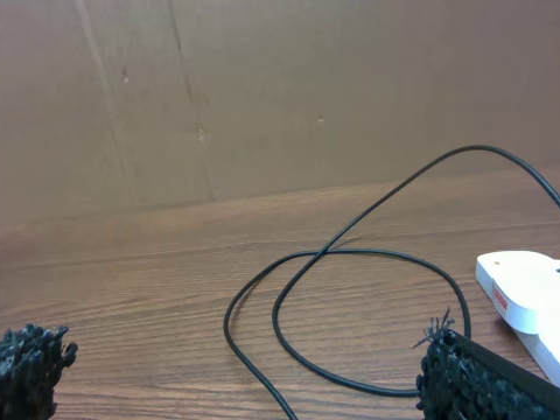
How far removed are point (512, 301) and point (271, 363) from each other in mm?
192

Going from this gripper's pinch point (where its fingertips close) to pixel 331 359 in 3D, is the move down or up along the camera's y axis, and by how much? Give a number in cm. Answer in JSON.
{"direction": "down", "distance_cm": 9.1}

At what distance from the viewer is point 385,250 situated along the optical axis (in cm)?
45.0

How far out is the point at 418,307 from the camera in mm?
364

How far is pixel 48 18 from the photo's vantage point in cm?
54.5

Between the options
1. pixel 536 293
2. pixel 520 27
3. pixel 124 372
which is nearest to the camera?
pixel 536 293

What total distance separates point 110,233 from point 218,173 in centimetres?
20.5

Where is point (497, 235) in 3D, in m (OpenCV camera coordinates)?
(0.245, 0.028, 0.449)

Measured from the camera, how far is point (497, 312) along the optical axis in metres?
0.347

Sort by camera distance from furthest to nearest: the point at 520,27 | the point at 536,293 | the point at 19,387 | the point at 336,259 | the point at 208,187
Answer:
the point at 208,187 > the point at 520,27 > the point at 336,259 > the point at 536,293 > the point at 19,387

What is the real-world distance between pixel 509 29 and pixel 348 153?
0.259 metres

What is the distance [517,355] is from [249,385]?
0.210m

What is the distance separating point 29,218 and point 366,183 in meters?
0.639

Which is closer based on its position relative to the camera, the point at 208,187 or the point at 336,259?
the point at 336,259

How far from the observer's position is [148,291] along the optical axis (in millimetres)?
445

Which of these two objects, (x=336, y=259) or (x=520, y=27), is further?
(x=520, y=27)

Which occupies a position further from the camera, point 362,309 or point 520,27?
point 520,27

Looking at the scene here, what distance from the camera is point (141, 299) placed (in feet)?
1.418

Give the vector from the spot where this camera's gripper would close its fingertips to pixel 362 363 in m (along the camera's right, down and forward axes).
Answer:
(0.075, 0.091, 0.221)

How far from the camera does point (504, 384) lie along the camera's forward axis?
0.237 ft

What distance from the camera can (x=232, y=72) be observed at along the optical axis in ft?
1.854

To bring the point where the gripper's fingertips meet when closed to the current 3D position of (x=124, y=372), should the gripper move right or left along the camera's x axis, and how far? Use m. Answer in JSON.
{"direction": "left", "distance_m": 0.135}

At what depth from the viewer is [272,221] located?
557 millimetres

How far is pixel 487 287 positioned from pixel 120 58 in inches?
22.39

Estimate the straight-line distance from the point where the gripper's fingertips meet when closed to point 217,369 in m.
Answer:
0.260

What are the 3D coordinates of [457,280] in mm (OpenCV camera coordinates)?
(175, 70, 391)

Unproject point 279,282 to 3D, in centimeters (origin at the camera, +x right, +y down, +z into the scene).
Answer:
(-0.2, 8.1, 42.4)
